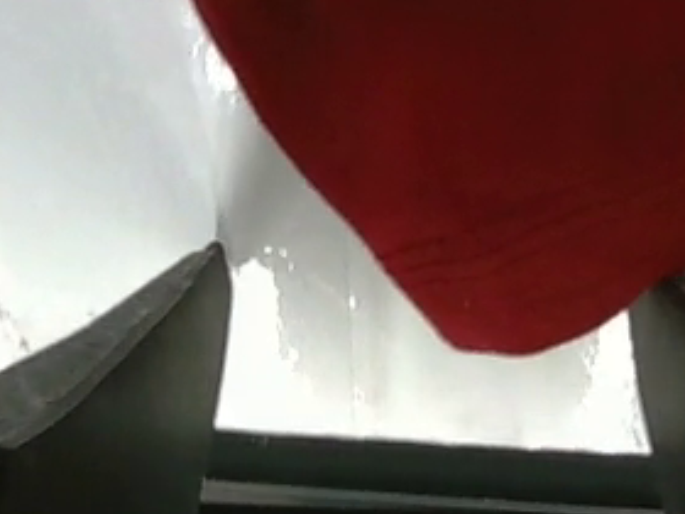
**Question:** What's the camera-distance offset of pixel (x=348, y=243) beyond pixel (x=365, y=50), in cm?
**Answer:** 3.0

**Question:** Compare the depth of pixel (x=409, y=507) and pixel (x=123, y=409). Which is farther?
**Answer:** pixel (x=409, y=507)

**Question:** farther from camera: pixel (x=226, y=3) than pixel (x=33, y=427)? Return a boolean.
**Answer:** True

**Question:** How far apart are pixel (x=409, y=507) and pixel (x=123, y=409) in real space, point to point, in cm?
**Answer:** 10.1

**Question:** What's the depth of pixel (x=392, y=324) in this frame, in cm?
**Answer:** 16.2

